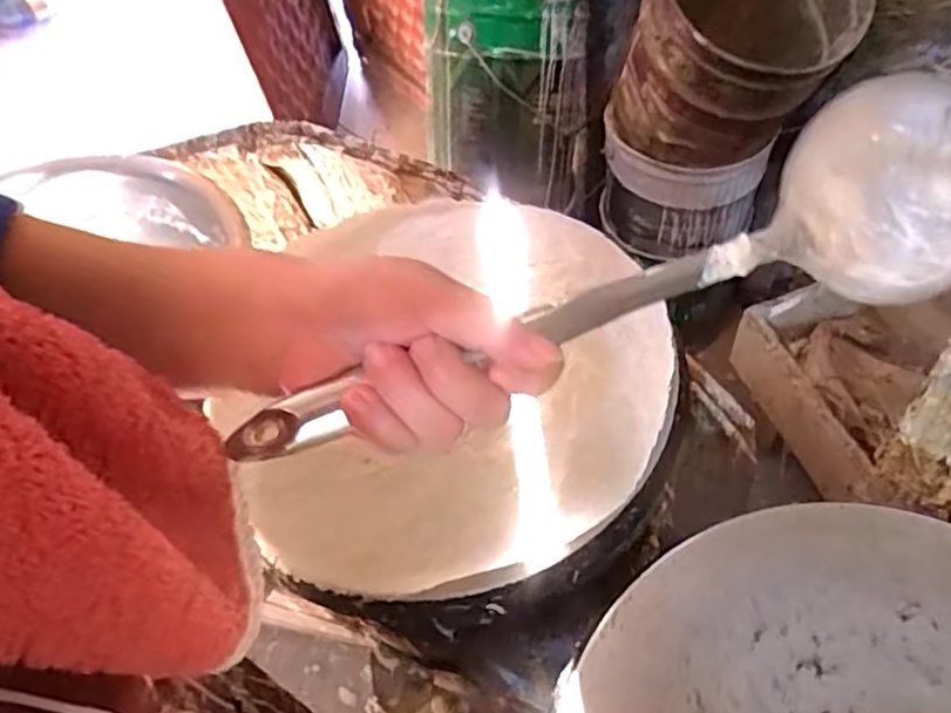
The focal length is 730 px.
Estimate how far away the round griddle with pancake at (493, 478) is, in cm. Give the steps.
Opposite edges: (242, 466), (655, 466)
Real span ≈ 33.8 cm
Span in pixels = 655 - 242 = 413 px
Distance = focal length × real span / span in pixels = 730 × 33.8 / 413 = 59.7 cm
